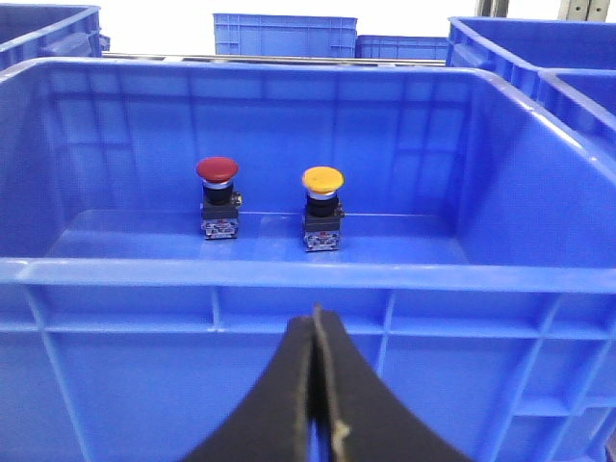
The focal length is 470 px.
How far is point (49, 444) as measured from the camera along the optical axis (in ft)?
0.765

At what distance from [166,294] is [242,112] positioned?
308 mm

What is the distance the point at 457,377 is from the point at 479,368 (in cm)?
1.1

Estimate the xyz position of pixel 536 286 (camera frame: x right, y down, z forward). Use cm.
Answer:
(8.7, 2.5, 18.0)

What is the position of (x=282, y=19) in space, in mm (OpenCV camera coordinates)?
(-68, -610, 1453)

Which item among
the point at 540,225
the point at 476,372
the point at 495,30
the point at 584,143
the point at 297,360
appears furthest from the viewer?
the point at 495,30

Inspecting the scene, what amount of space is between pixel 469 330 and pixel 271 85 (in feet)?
1.061

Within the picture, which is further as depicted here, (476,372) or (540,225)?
(540,225)

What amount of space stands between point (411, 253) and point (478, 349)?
269 millimetres

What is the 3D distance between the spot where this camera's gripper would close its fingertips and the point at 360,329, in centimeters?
8.0

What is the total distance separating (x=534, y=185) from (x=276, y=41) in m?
1.272

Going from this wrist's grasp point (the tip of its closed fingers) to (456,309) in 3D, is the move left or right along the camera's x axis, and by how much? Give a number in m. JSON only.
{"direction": "right", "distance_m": 0.059}

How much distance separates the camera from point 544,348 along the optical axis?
0.674 ft

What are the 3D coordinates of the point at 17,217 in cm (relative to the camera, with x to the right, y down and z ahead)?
(-24.2, -0.3, 40.3)

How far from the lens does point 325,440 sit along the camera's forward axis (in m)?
0.087

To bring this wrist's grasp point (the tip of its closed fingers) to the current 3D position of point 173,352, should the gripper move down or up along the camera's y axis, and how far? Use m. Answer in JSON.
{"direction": "down", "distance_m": 0.025}

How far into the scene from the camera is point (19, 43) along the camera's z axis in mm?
501

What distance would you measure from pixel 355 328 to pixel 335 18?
56.73 inches

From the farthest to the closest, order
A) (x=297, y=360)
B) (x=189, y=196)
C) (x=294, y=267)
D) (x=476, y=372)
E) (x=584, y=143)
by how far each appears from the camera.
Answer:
(x=189, y=196)
(x=584, y=143)
(x=476, y=372)
(x=294, y=267)
(x=297, y=360)

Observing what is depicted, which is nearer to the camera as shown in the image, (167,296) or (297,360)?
(297,360)

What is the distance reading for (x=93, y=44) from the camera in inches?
27.57

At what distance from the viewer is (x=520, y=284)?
0.181m

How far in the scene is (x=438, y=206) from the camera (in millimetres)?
523

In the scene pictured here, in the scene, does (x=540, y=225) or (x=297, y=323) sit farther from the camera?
(x=540, y=225)

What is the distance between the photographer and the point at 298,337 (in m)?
0.099

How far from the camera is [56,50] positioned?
1.857ft

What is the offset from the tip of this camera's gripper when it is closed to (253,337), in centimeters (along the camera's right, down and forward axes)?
(-2.5, 1.8, 8.4)
